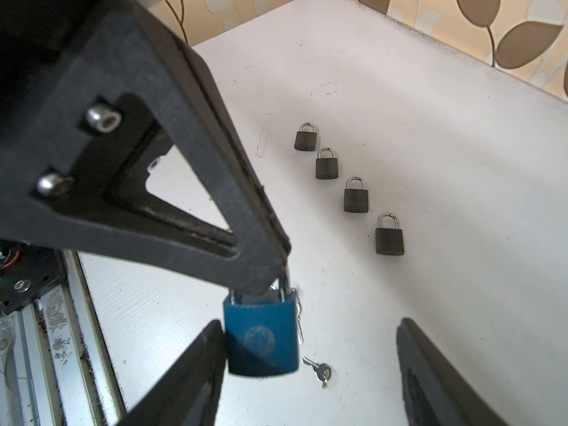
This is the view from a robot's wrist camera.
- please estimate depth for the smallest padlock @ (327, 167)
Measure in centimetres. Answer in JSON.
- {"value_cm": 38.1}
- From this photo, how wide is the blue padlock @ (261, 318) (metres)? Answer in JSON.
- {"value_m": 0.024}
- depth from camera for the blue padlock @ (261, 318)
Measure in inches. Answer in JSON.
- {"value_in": 3.4}
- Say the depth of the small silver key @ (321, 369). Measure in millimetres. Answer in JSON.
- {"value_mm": 262}
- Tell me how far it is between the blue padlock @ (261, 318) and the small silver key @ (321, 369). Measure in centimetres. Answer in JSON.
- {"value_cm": 22.1}
